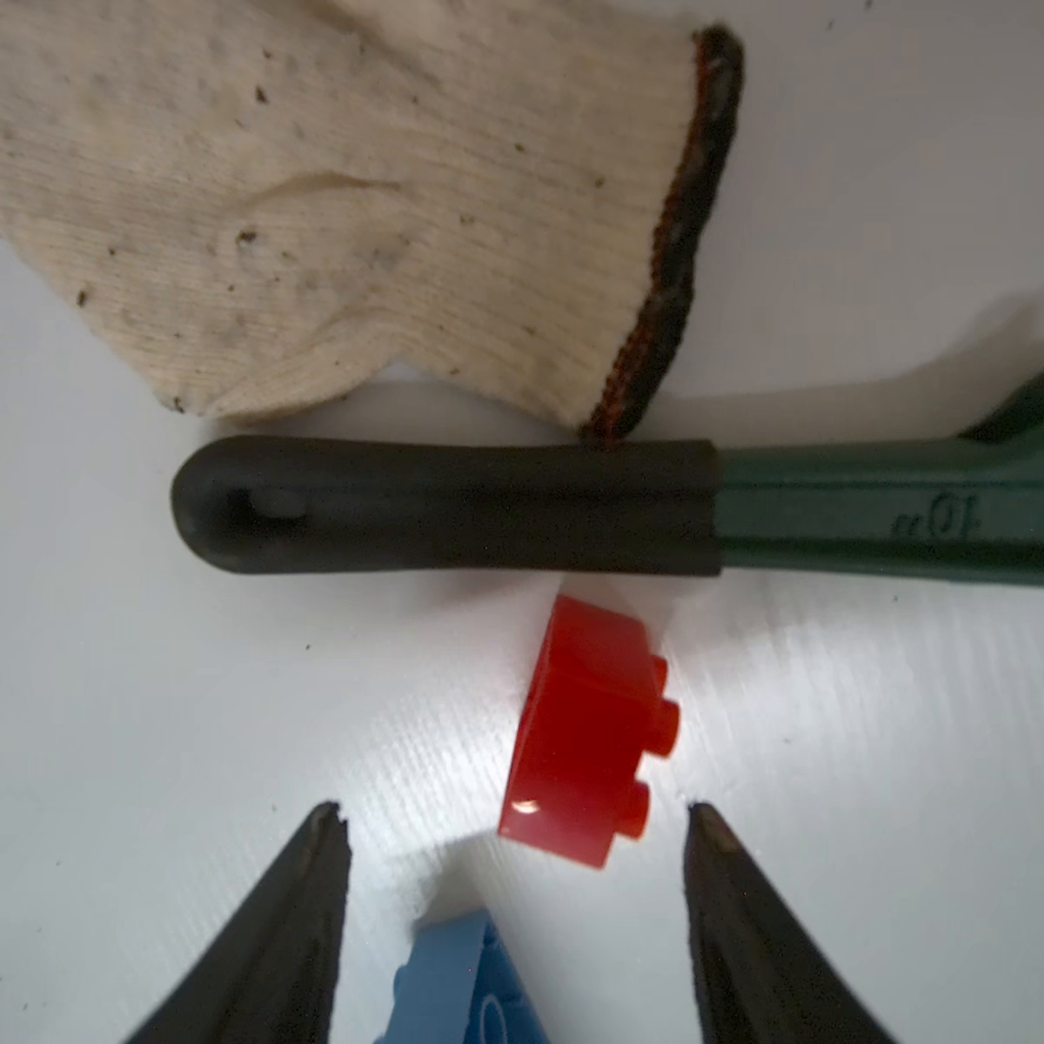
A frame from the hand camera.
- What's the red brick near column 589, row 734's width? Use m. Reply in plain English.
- The real-world width of the red brick near column 589, row 734 is close to 0.027 m.
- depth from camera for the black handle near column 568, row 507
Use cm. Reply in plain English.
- The range from the camera to the black handle near column 568, row 507 is 10.3 cm.
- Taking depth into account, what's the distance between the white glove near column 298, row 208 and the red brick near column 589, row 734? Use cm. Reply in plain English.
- The direct distance between the white glove near column 298, row 208 and the red brick near column 589, row 734 works out to 9.8 cm.
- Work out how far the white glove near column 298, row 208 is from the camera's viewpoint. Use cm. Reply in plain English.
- From the lens, the white glove near column 298, row 208 is about 10.2 cm away.
